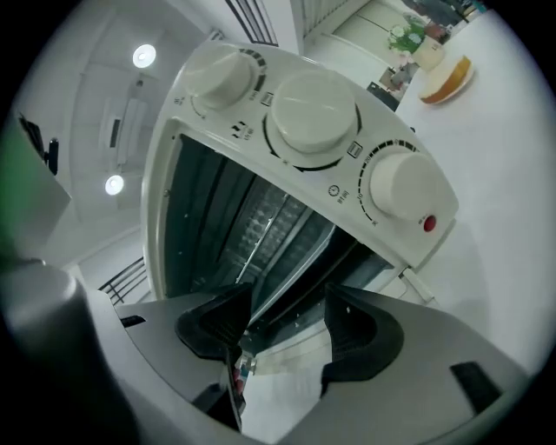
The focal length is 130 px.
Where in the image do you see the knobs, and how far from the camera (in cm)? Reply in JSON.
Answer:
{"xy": [312, 117], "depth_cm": 4.6}

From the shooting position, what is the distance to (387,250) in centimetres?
7.9

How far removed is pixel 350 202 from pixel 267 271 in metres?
0.385

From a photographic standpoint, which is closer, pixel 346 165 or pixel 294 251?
pixel 346 165

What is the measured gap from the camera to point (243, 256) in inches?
15.40

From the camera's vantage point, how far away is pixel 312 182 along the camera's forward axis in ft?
0.223

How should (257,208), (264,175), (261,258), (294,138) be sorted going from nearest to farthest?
1. (294,138)
2. (264,175)
3. (257,208)
4. (261,258)

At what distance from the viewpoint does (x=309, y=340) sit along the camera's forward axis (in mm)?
133

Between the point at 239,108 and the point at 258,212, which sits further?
the point at 258,212

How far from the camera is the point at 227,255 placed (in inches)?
14.65

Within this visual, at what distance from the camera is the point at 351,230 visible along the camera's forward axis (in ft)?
0.262

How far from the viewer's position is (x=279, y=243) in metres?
0.358

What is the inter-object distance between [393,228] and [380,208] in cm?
1.9

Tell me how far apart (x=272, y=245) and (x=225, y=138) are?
0.320 metres

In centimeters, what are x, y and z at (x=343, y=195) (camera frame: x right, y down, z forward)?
(3.2, -1.4, 6.8)

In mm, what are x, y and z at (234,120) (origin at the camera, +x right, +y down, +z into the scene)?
(-29, -57, 60)

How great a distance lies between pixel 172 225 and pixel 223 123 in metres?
0.127

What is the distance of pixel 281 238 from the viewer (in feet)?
1.149
